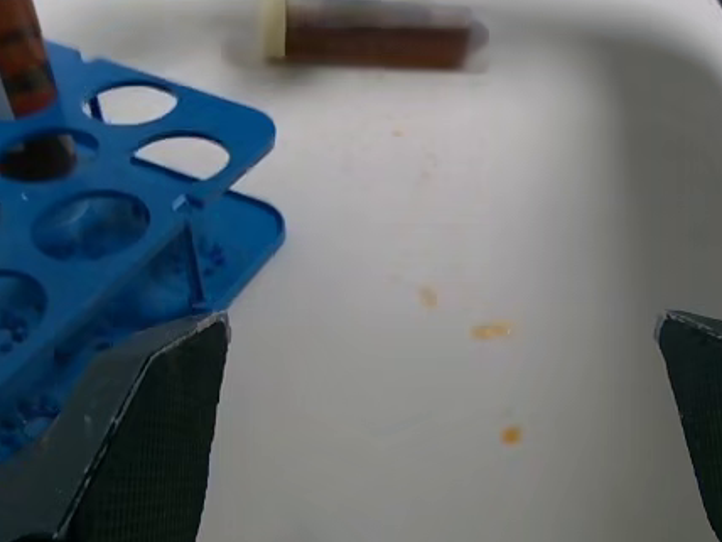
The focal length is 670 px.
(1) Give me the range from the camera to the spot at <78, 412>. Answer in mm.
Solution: approx. 69mm
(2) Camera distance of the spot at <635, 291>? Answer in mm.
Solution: approx. 221mm
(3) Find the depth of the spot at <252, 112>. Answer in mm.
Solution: approx. 215mm
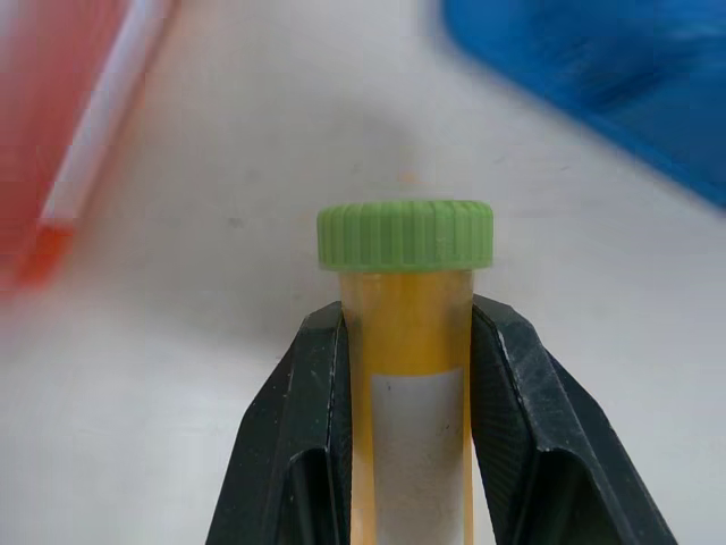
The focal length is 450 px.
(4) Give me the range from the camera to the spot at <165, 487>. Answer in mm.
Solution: approx. 116mm
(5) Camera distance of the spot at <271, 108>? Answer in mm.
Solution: approx. 123mm
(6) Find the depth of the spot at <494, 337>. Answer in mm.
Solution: approx. 77mm
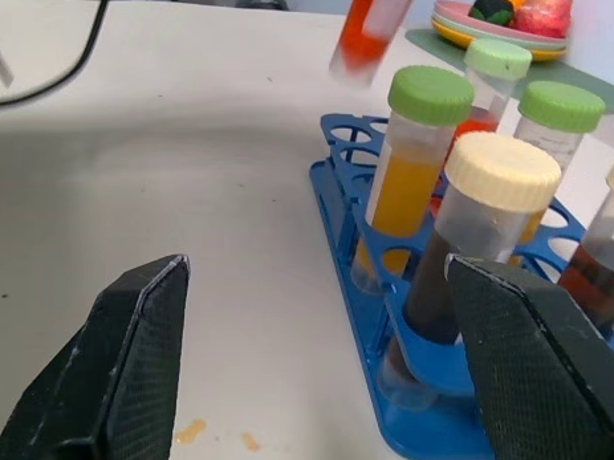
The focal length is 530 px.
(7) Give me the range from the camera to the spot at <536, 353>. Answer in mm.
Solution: approx. 73mm
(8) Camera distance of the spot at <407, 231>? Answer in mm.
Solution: approx. 261mm
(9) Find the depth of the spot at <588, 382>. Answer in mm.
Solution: approx. 65mm
